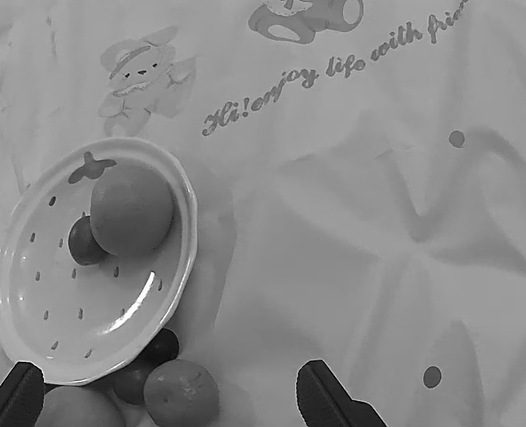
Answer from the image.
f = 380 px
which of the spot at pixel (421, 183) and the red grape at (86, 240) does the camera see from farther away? the red grape at (86, 240)
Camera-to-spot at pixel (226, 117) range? 27.1 cm
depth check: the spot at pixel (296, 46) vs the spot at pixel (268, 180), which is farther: the spot at pixel (296, 46)
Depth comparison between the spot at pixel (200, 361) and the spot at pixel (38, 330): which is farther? the spot at pixel (38, 330)
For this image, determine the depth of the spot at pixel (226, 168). 25.4 cm
